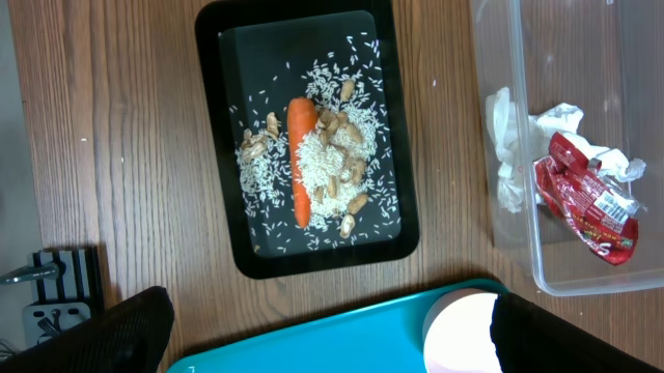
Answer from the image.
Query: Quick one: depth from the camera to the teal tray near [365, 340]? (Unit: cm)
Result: The depth is 38.1 centimetres.
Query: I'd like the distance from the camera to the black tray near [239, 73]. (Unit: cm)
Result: 35.2 centimetres, roughly.
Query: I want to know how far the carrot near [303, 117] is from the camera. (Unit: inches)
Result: The depth is 13.0 inches.
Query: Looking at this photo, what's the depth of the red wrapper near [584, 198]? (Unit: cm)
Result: 30.3 centimetres, roughly.
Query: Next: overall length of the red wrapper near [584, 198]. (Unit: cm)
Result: I'd put the red wrapper near [584, 198] at 11.7 centimetres.
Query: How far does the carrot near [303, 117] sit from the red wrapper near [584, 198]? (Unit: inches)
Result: approx 10.6 inches
